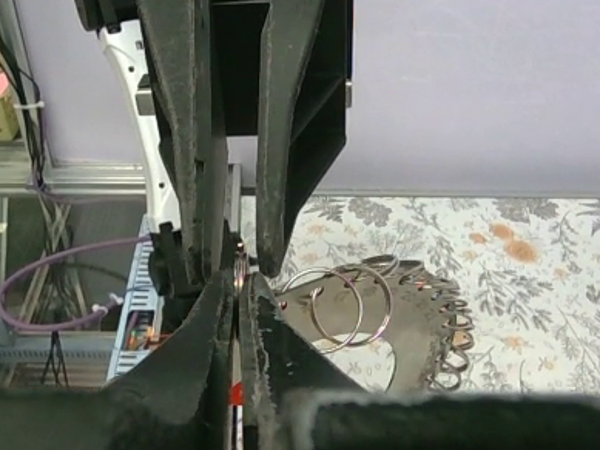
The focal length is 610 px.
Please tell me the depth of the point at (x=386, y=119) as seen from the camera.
It's about 866 millimeters away.
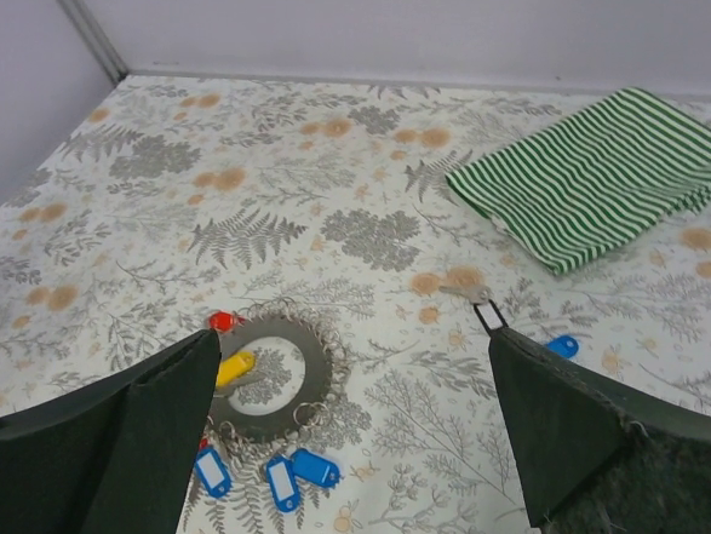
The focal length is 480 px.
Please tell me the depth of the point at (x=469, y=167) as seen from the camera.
It's about 576 millimeters away.
